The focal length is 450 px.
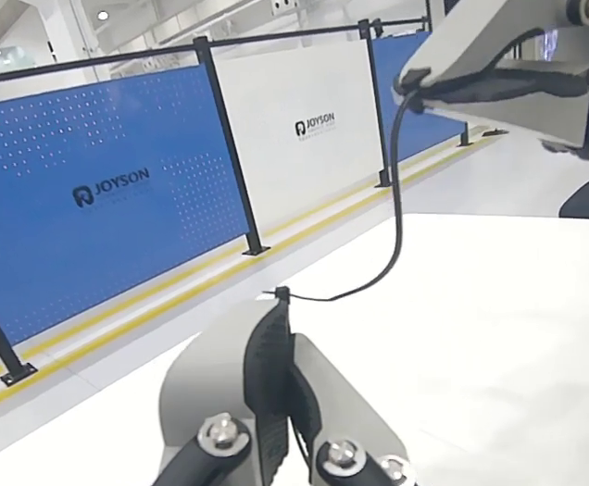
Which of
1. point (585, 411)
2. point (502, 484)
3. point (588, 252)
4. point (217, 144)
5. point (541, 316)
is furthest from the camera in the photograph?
point (217, 144)

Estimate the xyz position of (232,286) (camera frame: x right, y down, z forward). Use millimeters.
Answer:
(-326, 231, 2372)

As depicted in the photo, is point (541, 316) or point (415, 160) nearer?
point (541, 316)

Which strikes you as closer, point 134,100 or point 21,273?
point 21,273

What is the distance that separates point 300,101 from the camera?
2.945 metres

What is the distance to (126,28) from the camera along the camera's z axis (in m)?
6.108

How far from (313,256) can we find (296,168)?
0.705m

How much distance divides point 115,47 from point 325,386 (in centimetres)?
688.1

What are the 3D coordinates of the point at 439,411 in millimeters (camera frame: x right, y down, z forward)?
(105, 120, 304)

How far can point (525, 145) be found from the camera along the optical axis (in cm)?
374.1

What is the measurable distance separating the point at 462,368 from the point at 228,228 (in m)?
2.322

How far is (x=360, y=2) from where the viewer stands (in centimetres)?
555.2

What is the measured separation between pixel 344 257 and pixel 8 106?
1713 millimetres

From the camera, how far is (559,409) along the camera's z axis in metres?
0.283

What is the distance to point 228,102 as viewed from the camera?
2555mm

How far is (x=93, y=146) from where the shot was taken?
78.95 inches

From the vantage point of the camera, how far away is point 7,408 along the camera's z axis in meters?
1.588

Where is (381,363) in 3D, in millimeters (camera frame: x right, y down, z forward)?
(76, 104, 377)

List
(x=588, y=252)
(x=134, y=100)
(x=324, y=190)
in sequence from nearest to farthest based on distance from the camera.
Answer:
(x=588, y=252) < (x=134, y=100) < (x=324, y=190)

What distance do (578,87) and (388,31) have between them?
4.191m

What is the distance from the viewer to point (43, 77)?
1931mm

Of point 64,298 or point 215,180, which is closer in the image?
point 64,298

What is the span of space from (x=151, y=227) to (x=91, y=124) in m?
0.525
